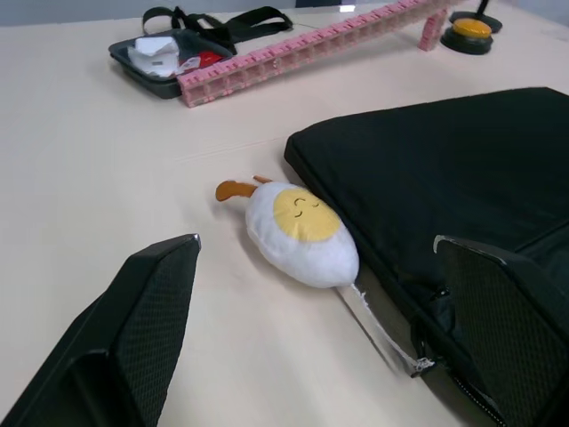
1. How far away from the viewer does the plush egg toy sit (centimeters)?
23.3 cm.
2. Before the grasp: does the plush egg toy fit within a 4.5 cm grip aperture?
No.
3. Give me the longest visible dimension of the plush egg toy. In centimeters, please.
9.5 cm.
